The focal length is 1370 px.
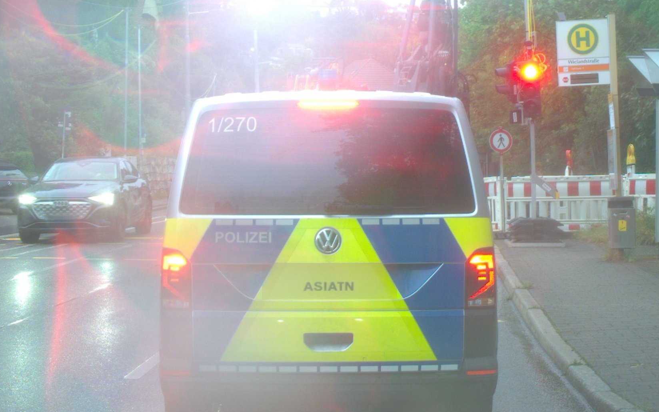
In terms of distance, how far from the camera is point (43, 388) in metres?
9.71

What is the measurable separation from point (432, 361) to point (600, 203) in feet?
57.6

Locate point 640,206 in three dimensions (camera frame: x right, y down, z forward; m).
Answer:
(4.32, 0.00, 19.03)

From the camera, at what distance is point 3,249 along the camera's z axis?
23738 millimetres

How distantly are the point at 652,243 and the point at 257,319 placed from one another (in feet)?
52.9

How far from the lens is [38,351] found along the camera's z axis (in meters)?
11.3

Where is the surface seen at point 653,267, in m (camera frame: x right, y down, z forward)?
(4.20, 0.79, 17.75)

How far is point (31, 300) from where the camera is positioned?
50.1 feet

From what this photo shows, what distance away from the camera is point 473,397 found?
6.96 metres

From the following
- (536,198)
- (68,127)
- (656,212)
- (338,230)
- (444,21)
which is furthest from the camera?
(444,21)

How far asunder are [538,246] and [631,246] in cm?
341

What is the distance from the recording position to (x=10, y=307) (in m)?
14.6

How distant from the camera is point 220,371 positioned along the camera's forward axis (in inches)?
277

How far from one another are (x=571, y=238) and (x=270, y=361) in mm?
15721

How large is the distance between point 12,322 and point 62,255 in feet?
28.1

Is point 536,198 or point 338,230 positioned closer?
point 338,230

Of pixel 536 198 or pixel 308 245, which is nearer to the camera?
pixel 308 245

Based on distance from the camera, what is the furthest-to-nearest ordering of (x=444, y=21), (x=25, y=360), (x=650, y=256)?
1. (x=444, y=21)
2. (x=650, y=256)
3. (x=25, y=360)

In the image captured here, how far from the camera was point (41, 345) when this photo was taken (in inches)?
465

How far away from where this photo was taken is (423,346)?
7020 millimetres

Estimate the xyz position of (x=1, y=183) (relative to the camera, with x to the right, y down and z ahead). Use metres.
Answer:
(-8.71, -0.59, 36.44)

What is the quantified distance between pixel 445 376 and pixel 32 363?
15.5ft

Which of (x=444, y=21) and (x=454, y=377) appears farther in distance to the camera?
(x=444, y=21)
